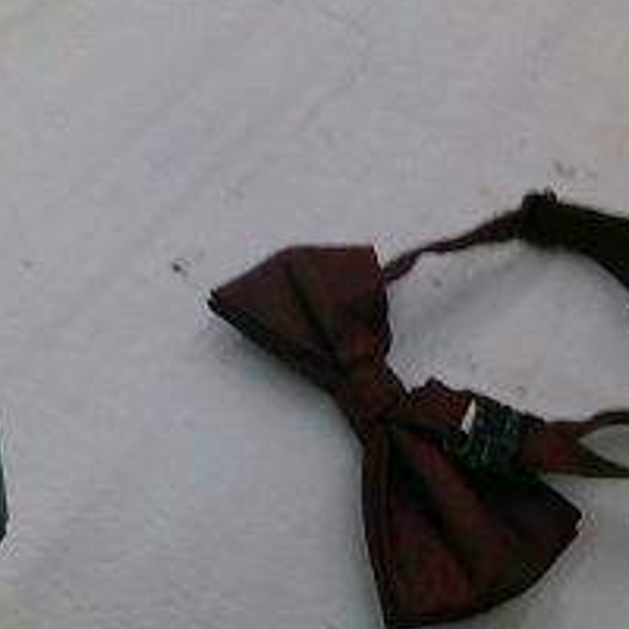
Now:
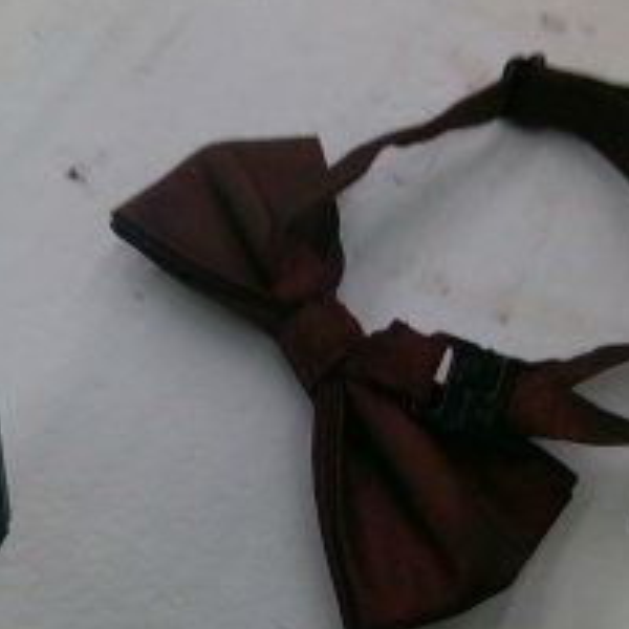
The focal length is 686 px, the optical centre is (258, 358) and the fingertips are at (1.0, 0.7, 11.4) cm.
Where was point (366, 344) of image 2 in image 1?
[407, 397]
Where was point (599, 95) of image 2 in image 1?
[599, 223]
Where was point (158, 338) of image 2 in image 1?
[239, 393]
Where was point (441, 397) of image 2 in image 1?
[467, 439]
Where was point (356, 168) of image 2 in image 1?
[403, 267]
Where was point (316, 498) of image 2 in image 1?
[363, 515]
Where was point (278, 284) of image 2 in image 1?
[338, 349]
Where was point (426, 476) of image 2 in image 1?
[454, 497]
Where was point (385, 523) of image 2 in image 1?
[419, 537]
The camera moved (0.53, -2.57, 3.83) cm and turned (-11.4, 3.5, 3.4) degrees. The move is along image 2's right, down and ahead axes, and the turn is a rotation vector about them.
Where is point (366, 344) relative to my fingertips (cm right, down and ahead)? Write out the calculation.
Same point in image 1: (407, 397)
Lens distortion: small
Corrected for the turn = (407, 397) rotated by (11.4, -3.5, -3.4) degrees = (363, 252)
Shift in y = 252 - 344 = -92 px
Pixels from centre = 252 - 358 = -106 px
Depth = (focal length · move down - pixels from centre · move ahead) / shift = (686 · (-2.57) - (-106) · 3.83) / (-92) = (-1763.02 - (-405.98)) / (-92) = -1357.04 / (-92) = 14.8 cm
Right of the camera = (x - centre x) · depth / focal length = (366 - 258) · 14.8 / 686 = 2.3 cm
Down from the camera = (y - centre y) · depth / focal length = (344 - 358) · 14.8 / 686 = -0.3 cm
Offset = (right, down, depth) - fingertips = (2.3, -0.3, 14.8) - (1.0, 0.7, 11.4) = (1.3, -1.0, 3.4) cm
Between the fingers? no
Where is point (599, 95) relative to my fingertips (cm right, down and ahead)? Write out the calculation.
Same point in image 1: (599, 223)
Lens distortion: small
Corrected for the turn = (599, 223) rotated by (11.4, -3.5, -3.4) degrees = (555, 60)
Shift in x = 555 - 599 = -44 px
Pixels from centre = 555 - 258 = 297 px
Depth = (focal length · move right - pixels from centre · move ahead) / shift = (686 · 0.53 - 297 · 3.83) / (-44) = (363.58 - 1137.51) / (-44) = -773.93 / (-44) = 17.6 cm
Right of the camera = (x - centre x) · depth / focal length = (599 - 258) · 17.6 / 686 = 8.7 cm
Down from the camera = (y - centre y) · depth / focal length = (95 - 358) · 17.6 / 686 = -6.7 cm
Offset = (right, down, depth) - fingertips = (8.7, -6.7, 17.6) - (1.0, 0.7, 11.4) = (7.7, -7.4, 6.2) cm
Between the fingers? no
